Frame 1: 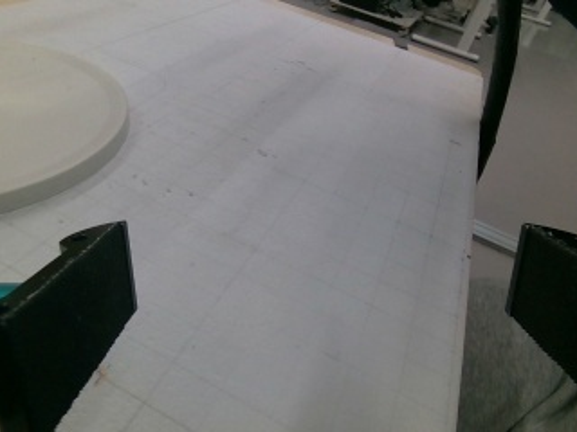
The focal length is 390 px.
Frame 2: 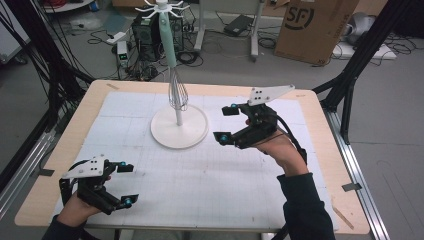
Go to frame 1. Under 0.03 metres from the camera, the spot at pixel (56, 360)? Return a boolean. False
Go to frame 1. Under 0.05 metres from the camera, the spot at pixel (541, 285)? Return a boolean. False
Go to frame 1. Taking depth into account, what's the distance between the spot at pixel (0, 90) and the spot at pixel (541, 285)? 0.337 metres
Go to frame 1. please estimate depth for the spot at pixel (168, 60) 0.389 metres
